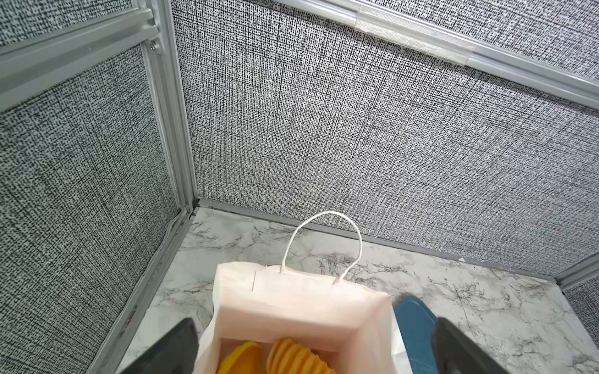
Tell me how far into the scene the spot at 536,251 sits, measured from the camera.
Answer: Around 0.670m.
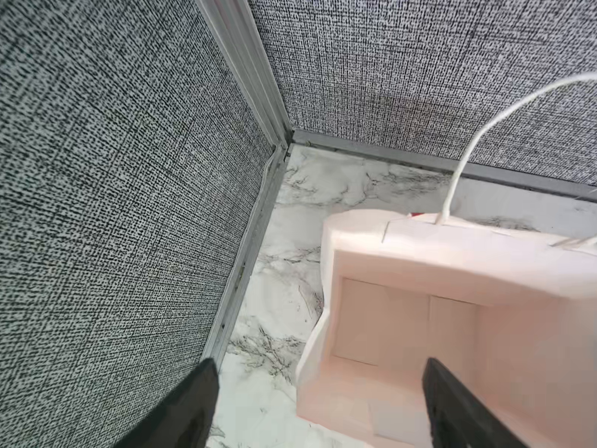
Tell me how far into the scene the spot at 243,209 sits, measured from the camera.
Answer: Around 0.490m.
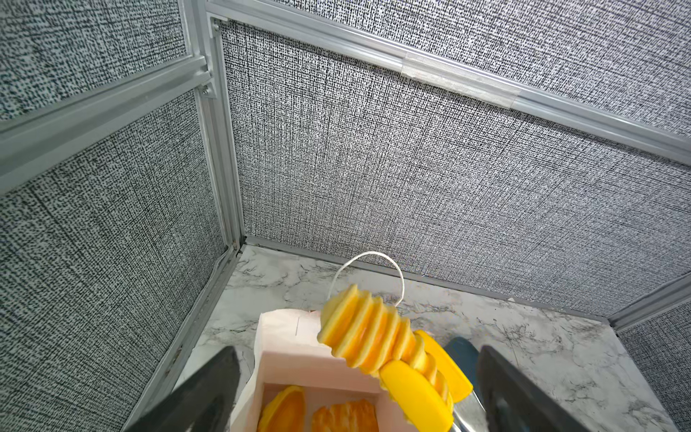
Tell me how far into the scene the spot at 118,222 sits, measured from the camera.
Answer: Around 0.320m.
